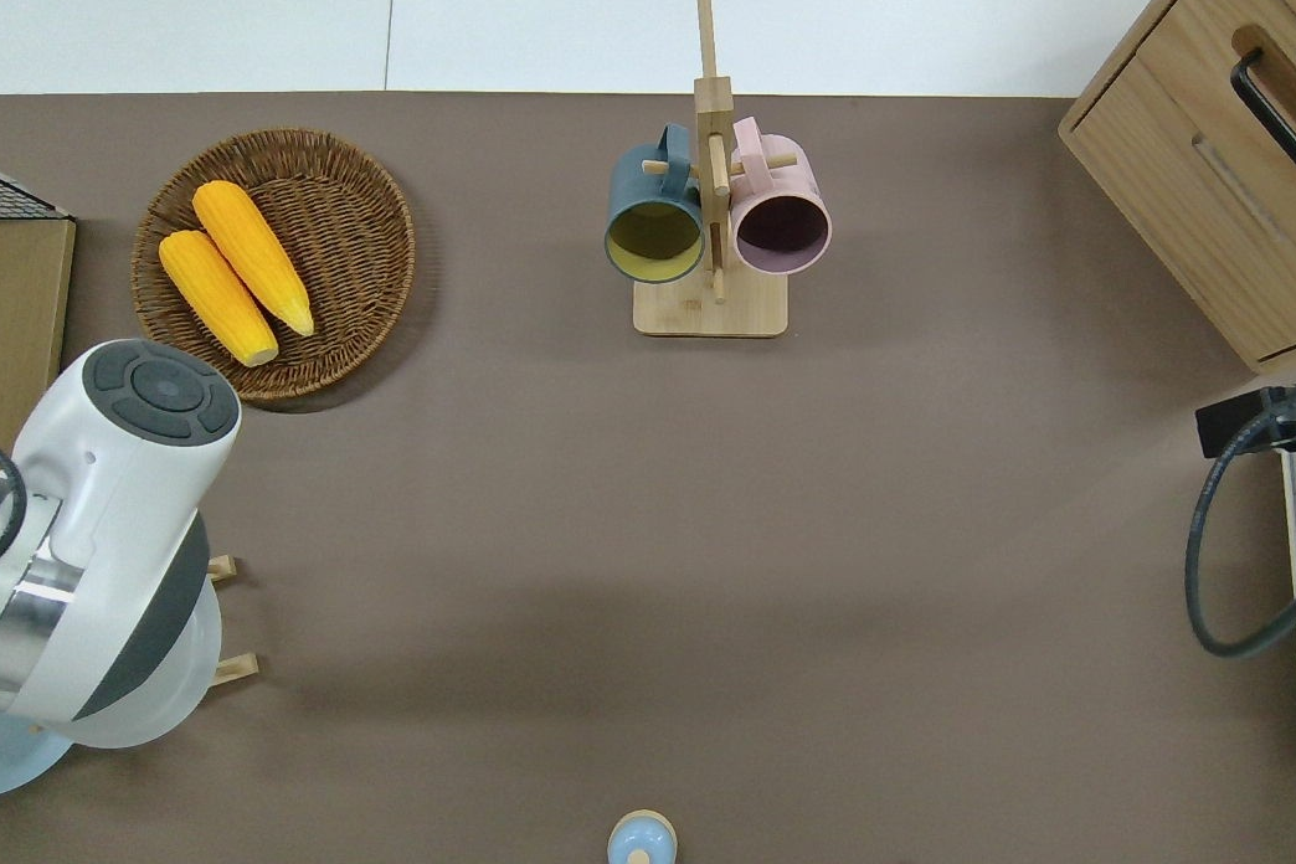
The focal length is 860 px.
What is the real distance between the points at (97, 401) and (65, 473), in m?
0.04
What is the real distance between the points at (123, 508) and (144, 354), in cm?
7.8
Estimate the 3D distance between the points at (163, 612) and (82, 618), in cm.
3.2
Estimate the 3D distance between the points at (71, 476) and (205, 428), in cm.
5.6
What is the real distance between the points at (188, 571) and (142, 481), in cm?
5.4
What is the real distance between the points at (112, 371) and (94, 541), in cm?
8.0
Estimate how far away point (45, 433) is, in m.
0.40
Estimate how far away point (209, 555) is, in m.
0.45
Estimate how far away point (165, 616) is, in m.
0.41
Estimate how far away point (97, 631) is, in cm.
37.9
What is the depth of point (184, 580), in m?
0.42
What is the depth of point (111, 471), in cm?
39.2
